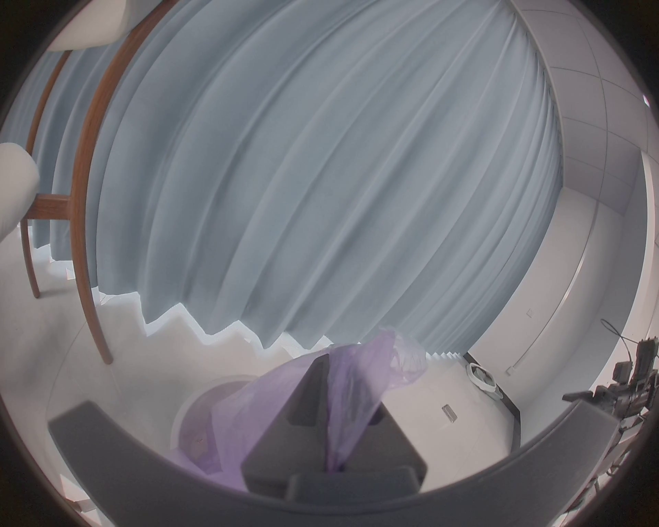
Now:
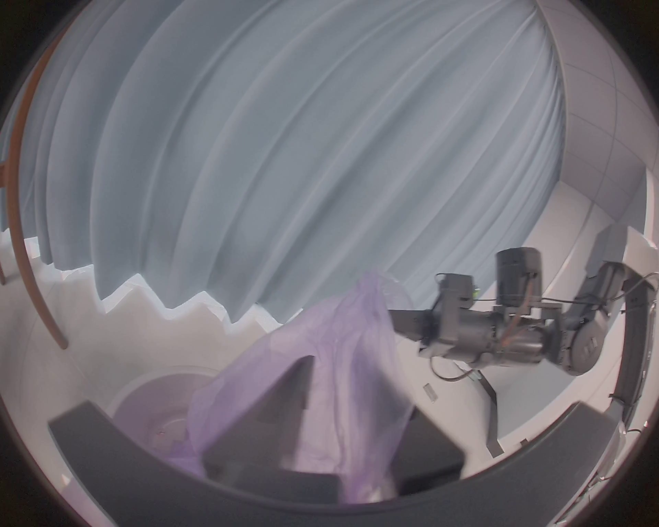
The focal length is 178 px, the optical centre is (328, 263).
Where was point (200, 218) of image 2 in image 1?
[244, 261]
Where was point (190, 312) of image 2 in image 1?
[226, 338]
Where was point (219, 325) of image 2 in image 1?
[251, 350]
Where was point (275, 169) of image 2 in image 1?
[303, 221]
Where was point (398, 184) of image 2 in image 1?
[402, 225]
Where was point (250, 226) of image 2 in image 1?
[283, 267]
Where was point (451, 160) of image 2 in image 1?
[449, 195]
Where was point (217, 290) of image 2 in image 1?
[250, 320]
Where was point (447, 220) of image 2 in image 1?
[451, 248]
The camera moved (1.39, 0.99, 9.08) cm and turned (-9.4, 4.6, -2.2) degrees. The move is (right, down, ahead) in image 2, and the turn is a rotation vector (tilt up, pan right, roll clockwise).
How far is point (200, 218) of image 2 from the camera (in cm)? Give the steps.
Match in image 1: (244, 261)
Lens distortion: too large to triangulate
Estimated depth ~ 29.9 cm
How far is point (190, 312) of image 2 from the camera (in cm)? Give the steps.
Match in image 1: (226, 338)
Lens distortion: too large to triangulate
Estimated depth ~ 43.4 cm
